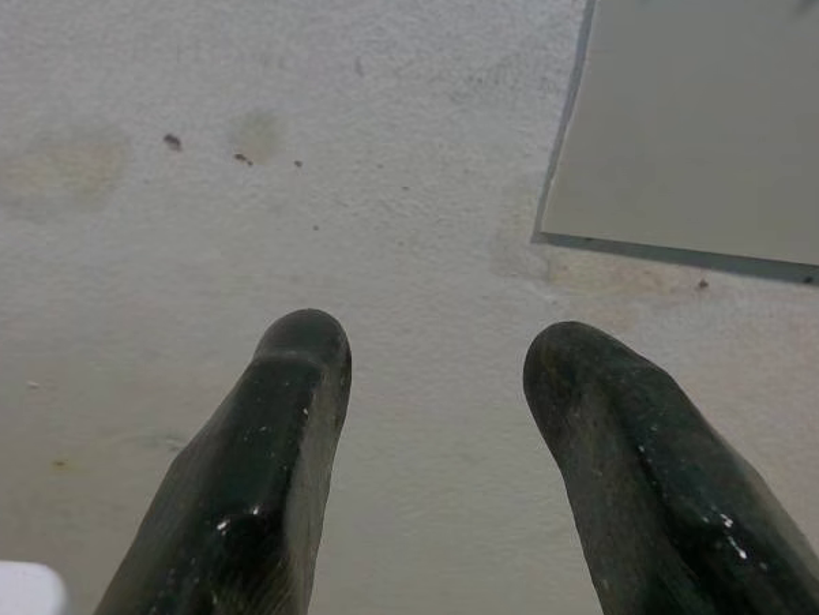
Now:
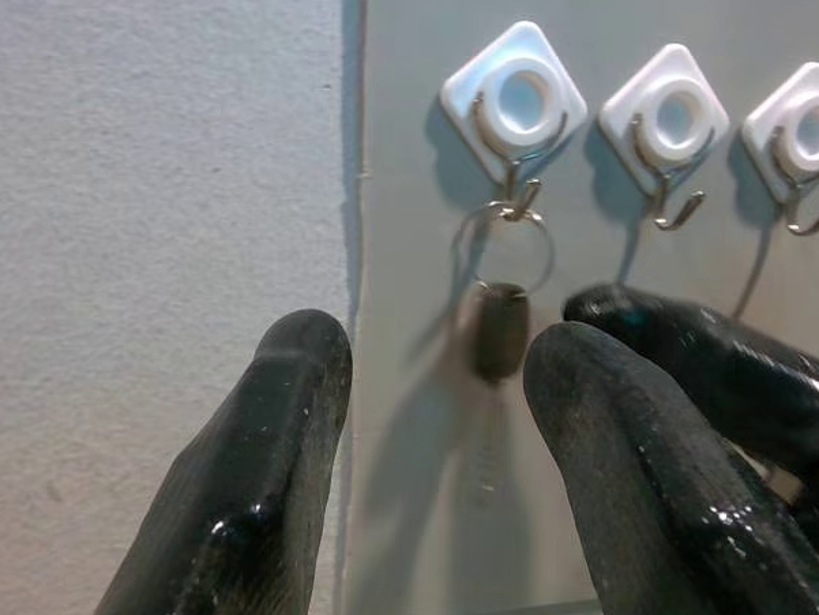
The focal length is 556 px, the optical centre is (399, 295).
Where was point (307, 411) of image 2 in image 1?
on the gripper
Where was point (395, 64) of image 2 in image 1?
out of view
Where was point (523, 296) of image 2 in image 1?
out of view
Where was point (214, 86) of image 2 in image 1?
out of view
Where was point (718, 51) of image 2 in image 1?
out of view
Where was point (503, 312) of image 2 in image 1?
out of view
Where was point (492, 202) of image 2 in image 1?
out of view
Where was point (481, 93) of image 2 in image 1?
out of view
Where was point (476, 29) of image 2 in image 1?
out of view
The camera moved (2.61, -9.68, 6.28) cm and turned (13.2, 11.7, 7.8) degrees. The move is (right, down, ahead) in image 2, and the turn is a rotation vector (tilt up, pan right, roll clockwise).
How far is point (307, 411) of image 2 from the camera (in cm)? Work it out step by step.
Match in image 1: it moves with the camera, so can't triangulate
Estimated depth ≈ 7.0 cm
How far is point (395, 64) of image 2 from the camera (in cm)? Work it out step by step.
Match in image 1: out of view, so can't triangulate
Estimated depth ≈ 17.8 cm
